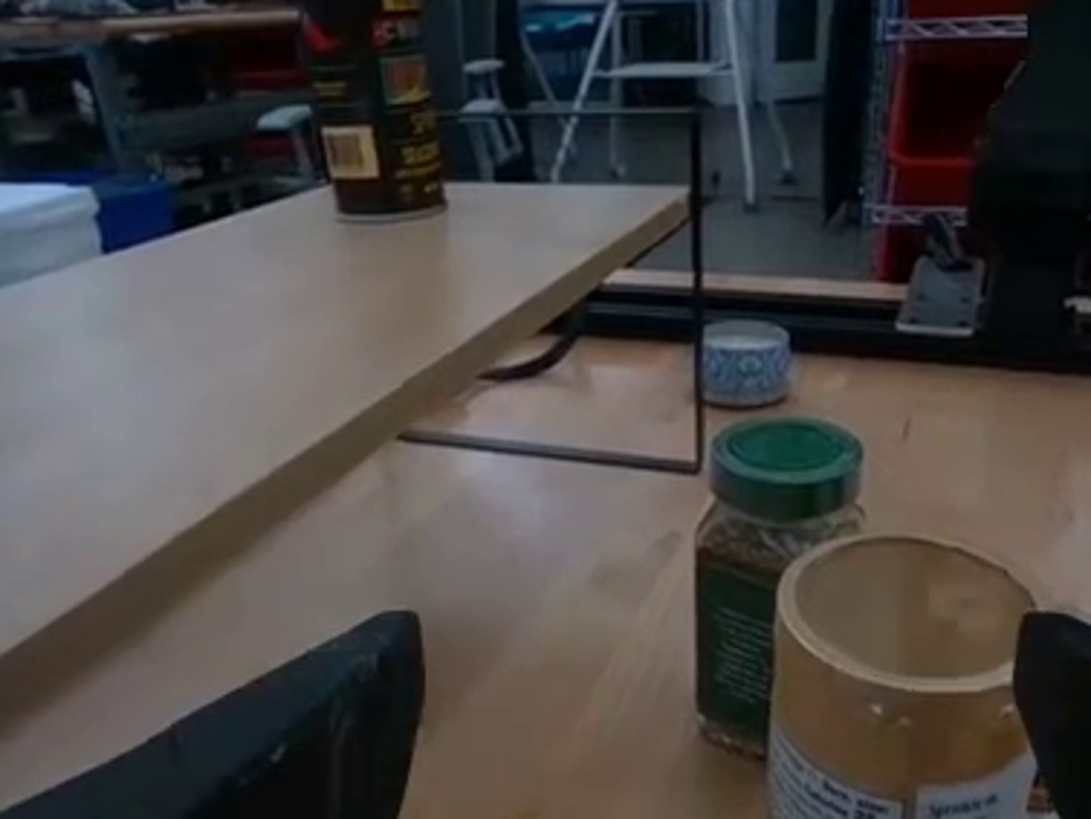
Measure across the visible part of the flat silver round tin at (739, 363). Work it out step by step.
Real span ≈ 5.5 cm
Opposite edges: (704, 363), (791, 363)
Span in the image = 791 - 704 = 87 px
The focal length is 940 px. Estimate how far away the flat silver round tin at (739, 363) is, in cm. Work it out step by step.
Distance = focal length * real span / span in the image = 940 * 5.5 / 87 = 59.4 cm
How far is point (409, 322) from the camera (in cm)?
27.9
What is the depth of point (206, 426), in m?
0.21
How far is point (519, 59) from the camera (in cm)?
342.2
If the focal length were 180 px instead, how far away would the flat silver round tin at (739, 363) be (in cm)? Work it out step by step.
Distance = focal length * real span / span in the image = 180 * 5.5 / 87 = 11.4 cm
